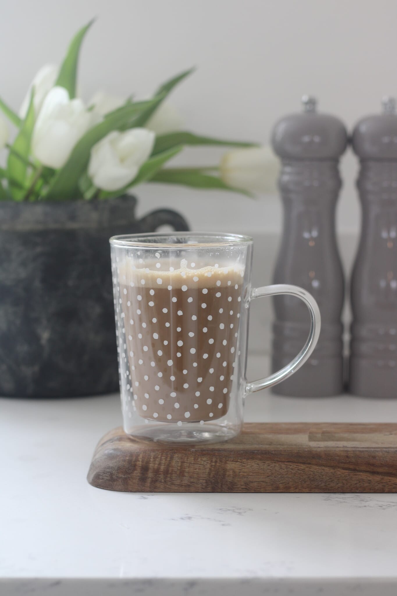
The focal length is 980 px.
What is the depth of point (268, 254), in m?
0.86
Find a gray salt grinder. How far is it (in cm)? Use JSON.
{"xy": [310, 248], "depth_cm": 71.8}
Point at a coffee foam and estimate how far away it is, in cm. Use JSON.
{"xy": [179, 276], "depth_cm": 54.6}
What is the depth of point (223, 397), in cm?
56.8
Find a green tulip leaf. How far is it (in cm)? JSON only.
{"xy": [83, 151], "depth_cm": 68.1}
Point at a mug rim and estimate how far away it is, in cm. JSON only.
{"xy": [200, 244], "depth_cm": 55.4}
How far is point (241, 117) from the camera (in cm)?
86.4
